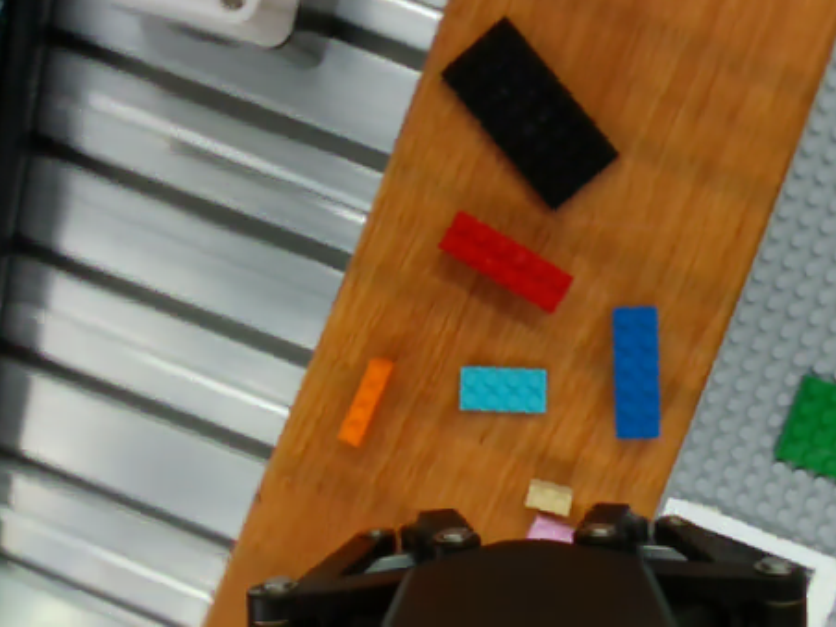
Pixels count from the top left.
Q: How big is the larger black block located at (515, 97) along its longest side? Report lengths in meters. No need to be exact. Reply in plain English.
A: At full length, the larger black block located at (515, 97) measures close to 0.06 m.
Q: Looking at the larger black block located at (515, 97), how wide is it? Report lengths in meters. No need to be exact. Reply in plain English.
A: Edge to edge, the larger black block located at (515, 97) spans 0.03 m.
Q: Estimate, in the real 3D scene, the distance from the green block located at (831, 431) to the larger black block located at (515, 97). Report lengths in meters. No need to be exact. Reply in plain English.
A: The larger black block located at (515, 97) lies at a distance from the green block located at (831, 431) of about 0.18 m.
